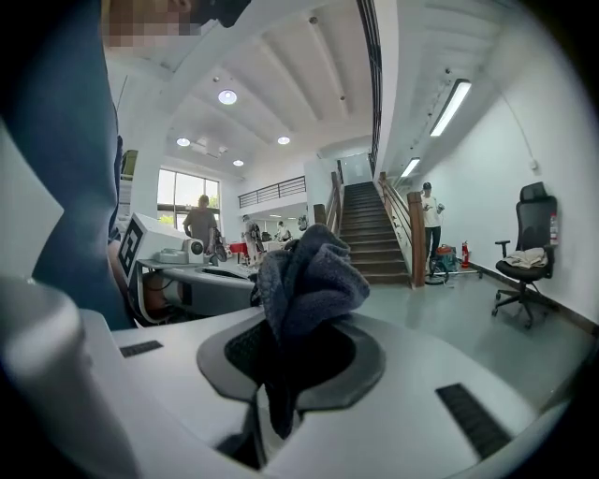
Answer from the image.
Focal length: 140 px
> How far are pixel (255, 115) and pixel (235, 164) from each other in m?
3.2 meters
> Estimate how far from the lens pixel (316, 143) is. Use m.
6.0 meters
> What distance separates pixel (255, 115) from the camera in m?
4.4 meters
